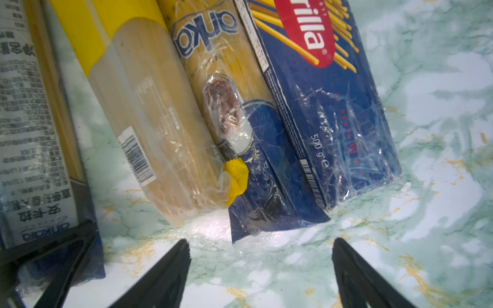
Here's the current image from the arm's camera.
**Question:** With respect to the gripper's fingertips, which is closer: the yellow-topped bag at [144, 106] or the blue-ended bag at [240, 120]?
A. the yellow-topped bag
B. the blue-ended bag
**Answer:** B

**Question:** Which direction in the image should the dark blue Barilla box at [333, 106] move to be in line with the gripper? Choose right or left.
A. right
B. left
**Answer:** B

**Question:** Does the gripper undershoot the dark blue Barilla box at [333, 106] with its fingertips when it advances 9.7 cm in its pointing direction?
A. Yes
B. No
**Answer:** B

